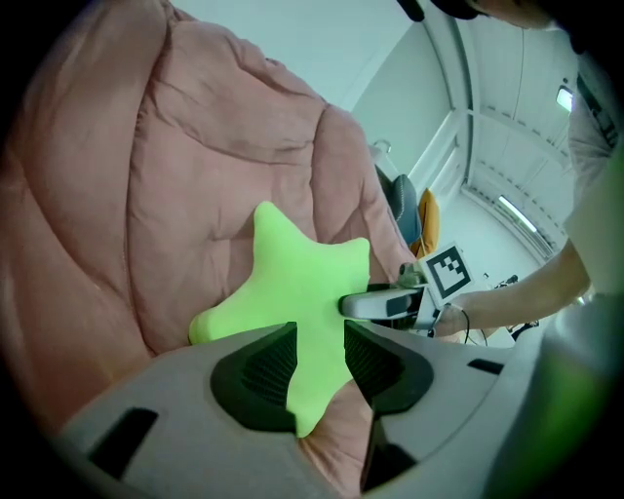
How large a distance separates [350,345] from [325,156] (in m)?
0.38

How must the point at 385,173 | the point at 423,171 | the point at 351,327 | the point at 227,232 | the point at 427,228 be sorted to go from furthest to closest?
the point at 423,171
the point at 427,228
the point at 385,173
the point at 227,232
the point at 351,327

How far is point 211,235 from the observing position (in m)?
0.18

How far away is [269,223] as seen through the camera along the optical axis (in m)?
0.22

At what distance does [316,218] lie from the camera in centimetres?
34.8

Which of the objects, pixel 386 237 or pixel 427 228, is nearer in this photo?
pixel 386 237

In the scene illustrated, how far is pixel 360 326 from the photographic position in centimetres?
8.7

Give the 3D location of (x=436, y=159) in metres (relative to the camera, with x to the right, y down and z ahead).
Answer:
(1.674, -1.285, 1.550)

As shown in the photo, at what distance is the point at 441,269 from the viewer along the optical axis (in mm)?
145

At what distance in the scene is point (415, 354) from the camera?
0.05 m

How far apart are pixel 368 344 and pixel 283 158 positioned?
0.32 m

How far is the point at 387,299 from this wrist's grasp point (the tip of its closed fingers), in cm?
8.2

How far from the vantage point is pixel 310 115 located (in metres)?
0.27

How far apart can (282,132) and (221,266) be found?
0.26 metres

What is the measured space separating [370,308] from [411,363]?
0.11 m

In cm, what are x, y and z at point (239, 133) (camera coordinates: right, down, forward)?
(-12.0, -18.0, 17.5)

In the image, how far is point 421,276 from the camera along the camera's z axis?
155 millimetres

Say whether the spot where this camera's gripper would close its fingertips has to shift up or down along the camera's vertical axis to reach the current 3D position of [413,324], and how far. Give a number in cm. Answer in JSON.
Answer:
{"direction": "down", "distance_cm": 3.5}

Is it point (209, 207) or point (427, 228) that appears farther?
point (427, 228)

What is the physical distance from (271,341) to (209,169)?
0.23 m

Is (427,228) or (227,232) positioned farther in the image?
(427,228)

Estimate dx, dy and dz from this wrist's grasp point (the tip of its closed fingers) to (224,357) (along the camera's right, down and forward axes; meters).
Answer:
(-0.047, -0.008, -0.062)

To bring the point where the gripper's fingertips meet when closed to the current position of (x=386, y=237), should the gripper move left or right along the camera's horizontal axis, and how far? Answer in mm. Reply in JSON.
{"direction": "right", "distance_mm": 152}

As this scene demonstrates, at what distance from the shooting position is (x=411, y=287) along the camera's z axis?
0.15 m

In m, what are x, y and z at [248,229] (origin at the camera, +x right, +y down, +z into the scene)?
(-0.116, -0.034, 0.232)

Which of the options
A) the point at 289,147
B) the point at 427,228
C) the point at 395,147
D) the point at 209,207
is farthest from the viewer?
the point at 395,147

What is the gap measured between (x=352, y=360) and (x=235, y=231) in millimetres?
223
